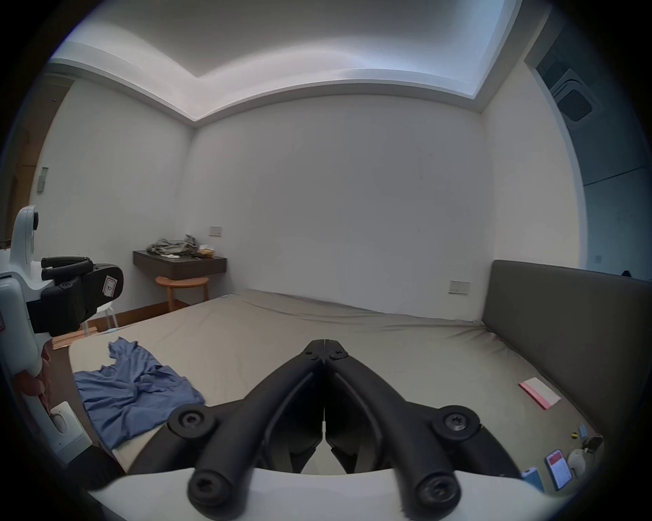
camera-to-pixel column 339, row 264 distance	5 feet
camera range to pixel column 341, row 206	5 feet
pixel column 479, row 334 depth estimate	3 feet
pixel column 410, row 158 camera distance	4 feet
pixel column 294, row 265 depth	5 feet
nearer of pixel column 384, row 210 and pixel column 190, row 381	pixel column 190, row 381
